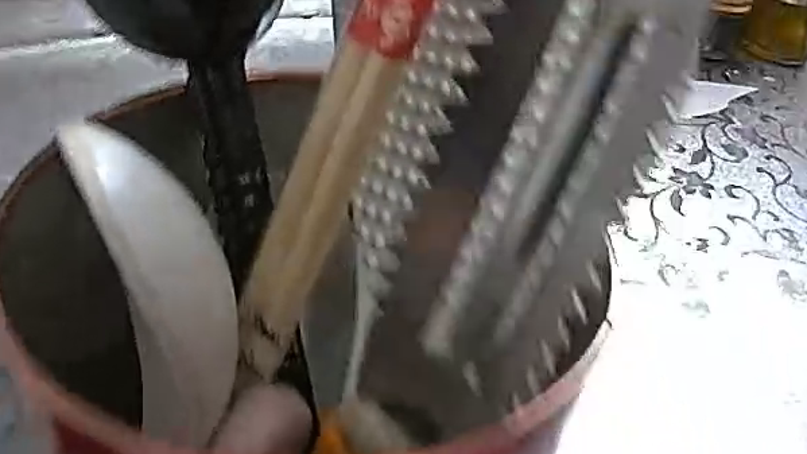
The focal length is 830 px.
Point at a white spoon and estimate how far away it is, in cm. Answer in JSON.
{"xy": [159, 239], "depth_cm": 11.6}
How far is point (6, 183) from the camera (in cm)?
34.7
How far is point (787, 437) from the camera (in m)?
0.253
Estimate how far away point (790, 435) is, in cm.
25.3
